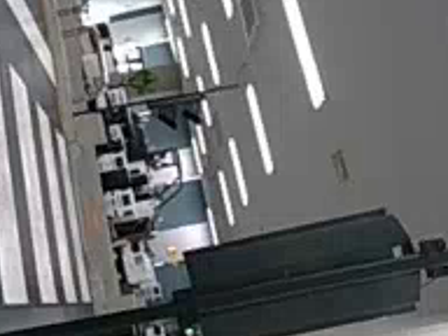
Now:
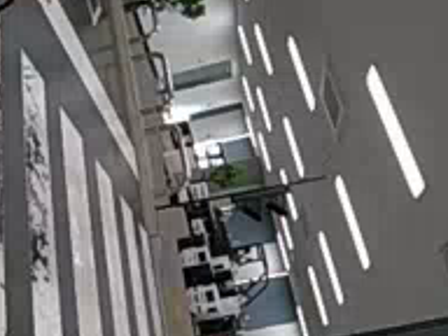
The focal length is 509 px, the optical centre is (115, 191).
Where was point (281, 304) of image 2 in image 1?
[193, 206]
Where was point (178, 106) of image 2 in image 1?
[97, 6]
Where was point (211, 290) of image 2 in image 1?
[127, 194]
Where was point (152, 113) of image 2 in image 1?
[70, 14]
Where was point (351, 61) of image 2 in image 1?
out of view
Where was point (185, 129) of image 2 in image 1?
[104, 31]
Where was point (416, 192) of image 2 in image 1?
[317, 102]
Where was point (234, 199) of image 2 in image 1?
[151, 105]
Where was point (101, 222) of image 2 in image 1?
[16, 130]
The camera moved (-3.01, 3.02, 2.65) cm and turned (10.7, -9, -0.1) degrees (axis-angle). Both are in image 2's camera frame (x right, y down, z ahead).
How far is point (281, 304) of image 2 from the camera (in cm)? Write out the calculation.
Match in image 1: (193, 206)
Lens distortion: small
Corrected for the turn = (193, 206) rotated by (-10.7, 9, 0.1) degrees = (281, 306)
Parallax in y = 306 − 304 = 2 px, too small to triangulate
Depth ≈ 1003.4 cm
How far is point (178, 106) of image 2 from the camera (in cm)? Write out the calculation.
Match in image 1: (97, 6)
Lens distortion: small
Corrected for the turn = (97, 6) rotated by (-10.7, 9, 0.1) degrees = (177, 107)
Parallax in x = 177 − 178 = -1 px, too small to triangulate
Depth ≈ 831.0 cm
